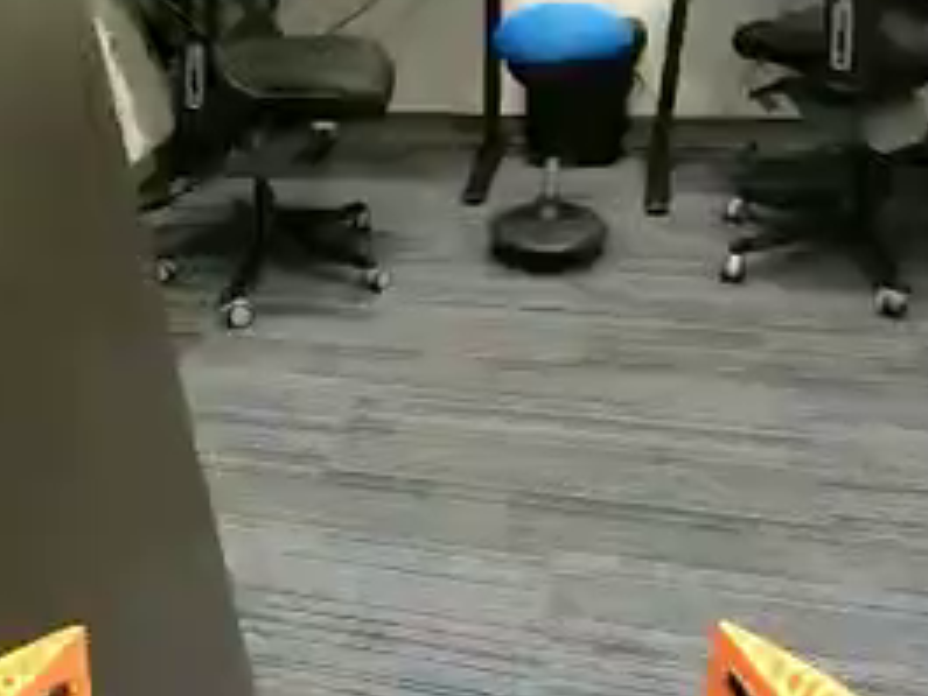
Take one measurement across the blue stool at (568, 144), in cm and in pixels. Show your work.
Actual size ~ 60.2 cm
Opposite edges: (566, 268), (571, 6)
Size in pixels = sqrt((571 - 566)**2 + (268 - 6)**2) = 262 px
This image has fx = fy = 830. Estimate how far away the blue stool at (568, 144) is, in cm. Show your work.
Depth = focal length * actual size / size in pixels = 830 * 60.2 / 262 = 190.7 cm
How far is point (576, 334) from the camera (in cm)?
196.2
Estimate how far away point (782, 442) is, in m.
1.602
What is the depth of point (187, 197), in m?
2.770
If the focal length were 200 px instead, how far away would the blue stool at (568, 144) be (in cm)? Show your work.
Depth = focal length * actual size / size in pixels = 200 * 60.2 / 262 = 46.0 cm
